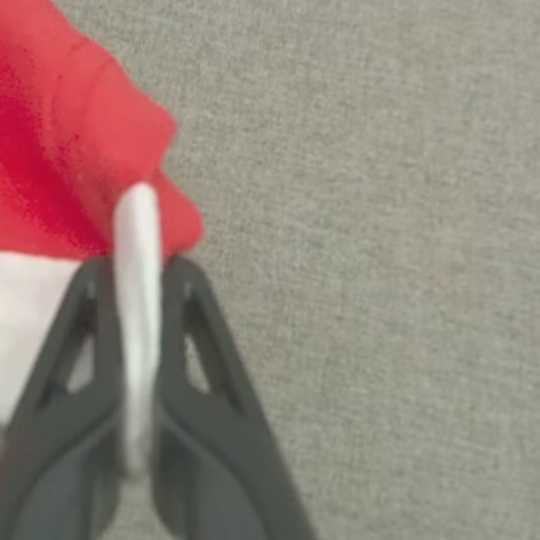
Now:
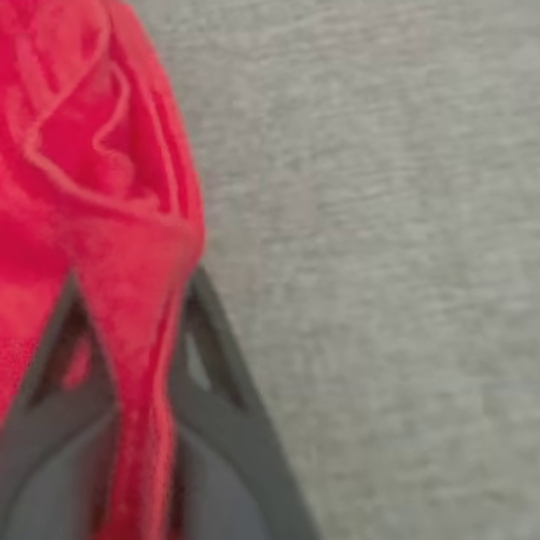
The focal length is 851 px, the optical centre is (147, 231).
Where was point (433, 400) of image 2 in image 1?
[379, 63]
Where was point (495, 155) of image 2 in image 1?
out of view
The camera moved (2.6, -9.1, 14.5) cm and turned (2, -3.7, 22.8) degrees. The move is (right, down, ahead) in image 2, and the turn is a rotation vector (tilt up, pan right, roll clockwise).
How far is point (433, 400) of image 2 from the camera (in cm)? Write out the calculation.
Same point in image 1: (379, 63)
Lens distortion: small
Without the rotation = (379, 63) rotated by (-2, 3.7, -22.8) degrees = (357, 2)
Parallax in y = 2 - 400 = -398 px
Pixels from centre = 2 - 231 = -229 px
Depth = (focal length × move down - pixels from centre × move ahead) / parallax = (851 × (-9.1) - (-229) × 14.5) / (-398) = (-7744.1 - (-3320.5)) / (-398) = -4423.6 / (-398) = 11.1 cm
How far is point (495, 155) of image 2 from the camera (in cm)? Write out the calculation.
Same point in image 1: out of view, so can't triangulate
Depth by eye ≈ 12.7 cm
